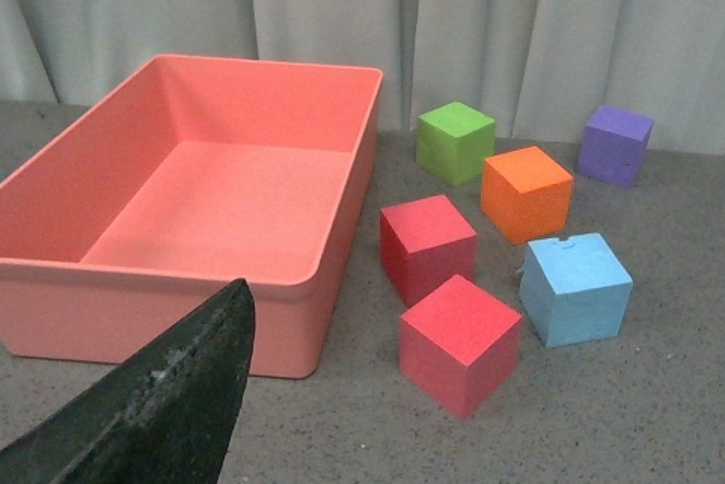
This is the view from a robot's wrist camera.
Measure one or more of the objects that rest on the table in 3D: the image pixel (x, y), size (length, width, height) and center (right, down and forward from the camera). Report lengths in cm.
- pink cube: [458, 343], [6.2, 6.0, 6.0], [6.7, 7.7, 41.5] cm
- light blue cube: [573, 290], [6.6, 5.5, 6.0], [16.1, 4.2, 45.5] cm

